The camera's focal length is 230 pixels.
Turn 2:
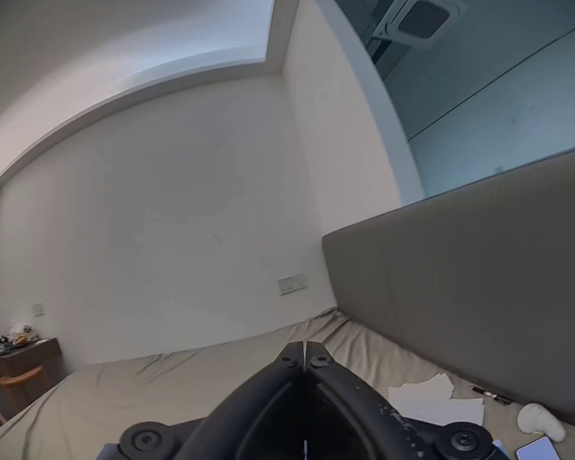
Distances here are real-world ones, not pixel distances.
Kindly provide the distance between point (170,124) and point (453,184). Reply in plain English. roughly 5.56m
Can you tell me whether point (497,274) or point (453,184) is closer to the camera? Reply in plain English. Point (497,274), by the look of it.
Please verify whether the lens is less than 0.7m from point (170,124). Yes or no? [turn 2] no
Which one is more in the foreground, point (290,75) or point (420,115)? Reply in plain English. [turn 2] It's point (290,75).
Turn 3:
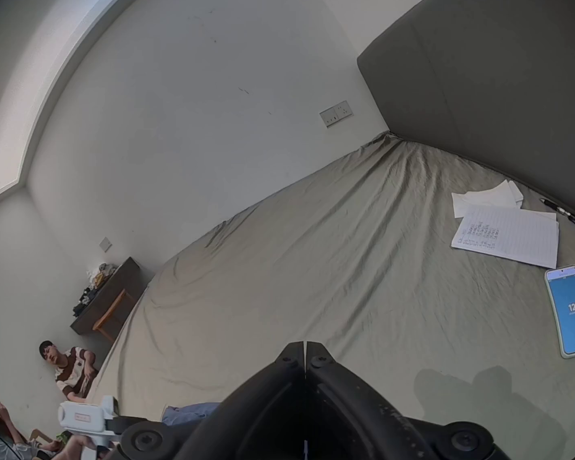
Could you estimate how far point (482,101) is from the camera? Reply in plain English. It's roughly 0.35m from the lens.
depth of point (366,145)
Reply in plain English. Looks like 1.25m.
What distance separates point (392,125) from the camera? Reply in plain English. 1.08m from the camera.
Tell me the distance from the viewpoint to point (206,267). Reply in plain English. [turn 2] Depth: 1.36m.
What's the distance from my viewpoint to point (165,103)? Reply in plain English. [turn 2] Point (165,103) sits about 1.47m away.
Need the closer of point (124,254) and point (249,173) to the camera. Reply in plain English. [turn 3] I'd say point (249,173).
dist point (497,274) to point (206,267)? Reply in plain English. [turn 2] Around 1.40m.
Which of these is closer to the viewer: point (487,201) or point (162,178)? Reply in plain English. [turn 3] Point (487,201).
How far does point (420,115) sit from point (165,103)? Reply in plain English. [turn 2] Estimated: 5.82m.
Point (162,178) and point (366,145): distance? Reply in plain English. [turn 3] Just about 1.36m.
